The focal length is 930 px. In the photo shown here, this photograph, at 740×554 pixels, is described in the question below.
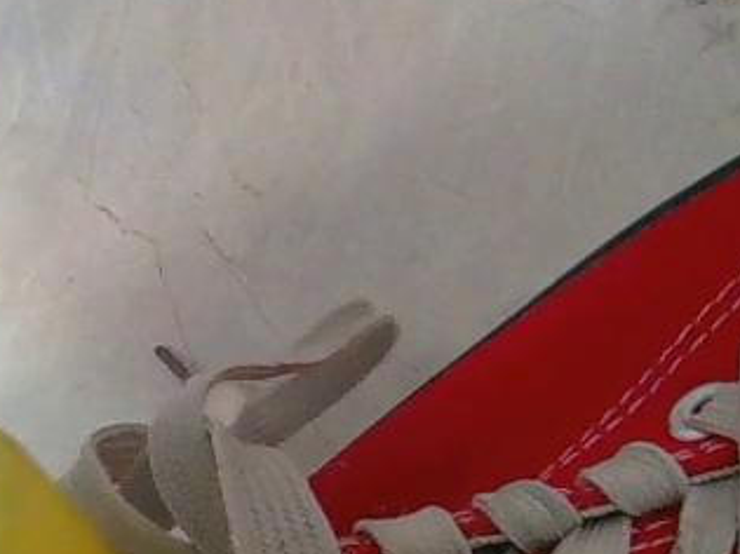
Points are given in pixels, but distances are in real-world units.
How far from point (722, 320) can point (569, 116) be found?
0.227 feet

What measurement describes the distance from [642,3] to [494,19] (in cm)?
3.1

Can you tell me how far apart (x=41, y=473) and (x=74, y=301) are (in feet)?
0.52

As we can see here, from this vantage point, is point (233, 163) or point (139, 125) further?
point (139, 125)

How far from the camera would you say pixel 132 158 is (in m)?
0.25

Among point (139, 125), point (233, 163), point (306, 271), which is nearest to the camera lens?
point (306, 271)

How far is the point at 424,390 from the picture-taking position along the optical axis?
15.7cm

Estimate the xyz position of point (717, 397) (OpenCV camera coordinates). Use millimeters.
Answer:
(44, 16, 120)

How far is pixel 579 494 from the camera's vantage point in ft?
0.36

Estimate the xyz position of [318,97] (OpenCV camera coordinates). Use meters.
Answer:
(-0.013, -0.042, 0.223)

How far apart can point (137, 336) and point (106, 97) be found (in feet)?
0.24

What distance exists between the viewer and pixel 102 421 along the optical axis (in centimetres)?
23.6

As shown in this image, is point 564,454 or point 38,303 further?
point 38,303

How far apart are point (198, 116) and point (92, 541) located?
15.9 cm

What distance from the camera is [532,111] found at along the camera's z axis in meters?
0.19

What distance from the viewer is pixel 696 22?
0.585 feet

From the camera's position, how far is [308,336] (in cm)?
19.7

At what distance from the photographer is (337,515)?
0.499ft

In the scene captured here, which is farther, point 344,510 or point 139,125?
point 139,125

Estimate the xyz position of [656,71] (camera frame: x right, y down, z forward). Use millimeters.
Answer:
(52, -37, 180)

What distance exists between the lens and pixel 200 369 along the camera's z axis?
22.2 cm

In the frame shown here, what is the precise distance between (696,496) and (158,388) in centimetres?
15.1

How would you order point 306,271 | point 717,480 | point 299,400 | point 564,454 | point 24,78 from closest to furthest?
point 717,480 → point 564,454 → point 299,400 → point 306,271 → point 24,78
